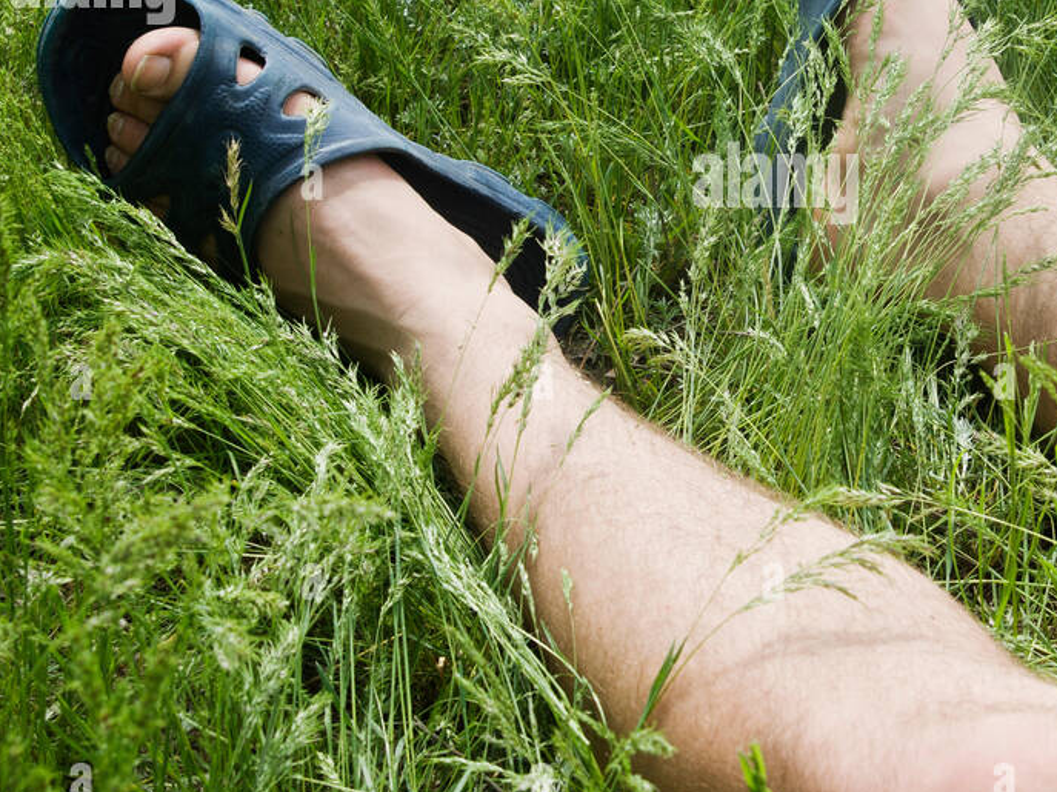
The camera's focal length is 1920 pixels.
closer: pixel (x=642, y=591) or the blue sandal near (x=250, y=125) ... pixel (x=642, y=591)
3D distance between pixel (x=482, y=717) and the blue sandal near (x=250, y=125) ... 28.5cm
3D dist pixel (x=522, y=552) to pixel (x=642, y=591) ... 5.5cm
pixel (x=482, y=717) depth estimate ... 65.4cm
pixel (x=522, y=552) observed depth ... 65.9cm
